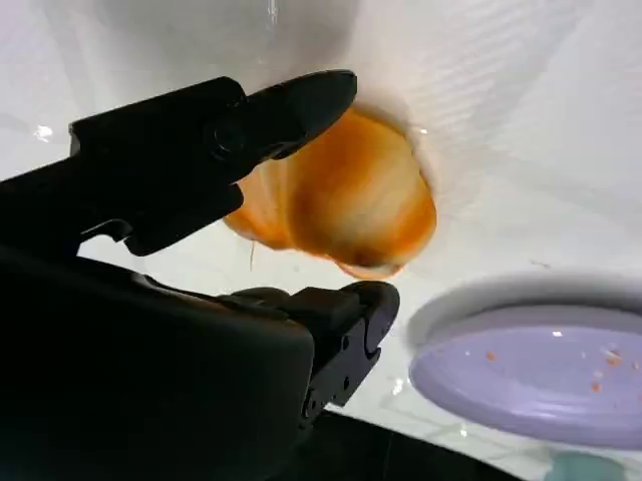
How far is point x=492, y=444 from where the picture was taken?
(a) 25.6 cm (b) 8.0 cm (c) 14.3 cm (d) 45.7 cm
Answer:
(d)
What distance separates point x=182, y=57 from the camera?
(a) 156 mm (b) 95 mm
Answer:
(a)
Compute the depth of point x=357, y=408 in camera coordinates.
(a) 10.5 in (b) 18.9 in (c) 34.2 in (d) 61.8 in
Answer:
(b)
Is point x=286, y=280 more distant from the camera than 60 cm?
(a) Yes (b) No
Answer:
(b)
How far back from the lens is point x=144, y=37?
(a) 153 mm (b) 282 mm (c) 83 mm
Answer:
(a)
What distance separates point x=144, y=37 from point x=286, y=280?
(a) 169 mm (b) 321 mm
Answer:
(a)
